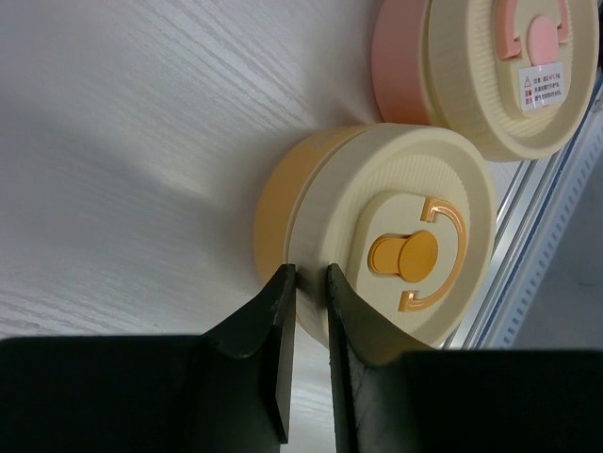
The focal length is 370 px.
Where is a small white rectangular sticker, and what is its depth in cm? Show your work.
Location: (541, 82)
Endpoints: (537, 66), (545, 105)
Span in pixels = √((545 − 537)² + (105 − 66)²) = 40 px
True span ≈ 2.0 cm
Distance from the camera = focal length × true span ÷ span in pixels = 370 × 2.0 ÷ 40 = 18.5 cm
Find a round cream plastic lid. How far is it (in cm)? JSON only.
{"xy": [409, 184], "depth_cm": 15.6}
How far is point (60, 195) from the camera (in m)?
0.139
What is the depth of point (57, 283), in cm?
14.5
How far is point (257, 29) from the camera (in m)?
0.167
